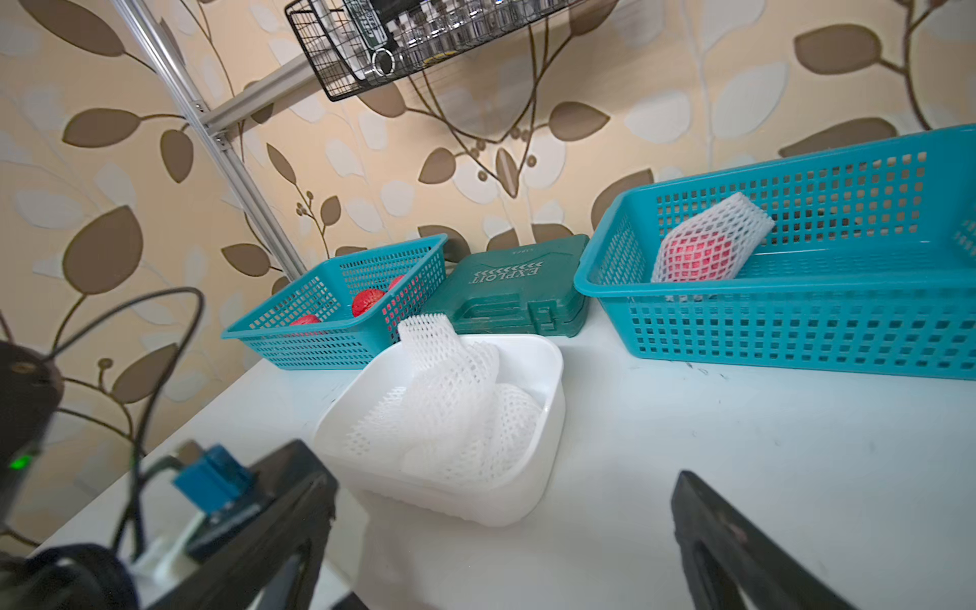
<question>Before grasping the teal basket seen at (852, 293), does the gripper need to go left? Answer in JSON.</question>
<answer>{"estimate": false}</answer>
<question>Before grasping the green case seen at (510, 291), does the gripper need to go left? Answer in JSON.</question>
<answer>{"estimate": false}</answer>
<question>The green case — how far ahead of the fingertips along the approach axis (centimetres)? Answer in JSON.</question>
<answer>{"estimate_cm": 37.0}</answer>
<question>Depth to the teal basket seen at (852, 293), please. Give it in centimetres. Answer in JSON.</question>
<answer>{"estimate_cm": 23.2}</answer>
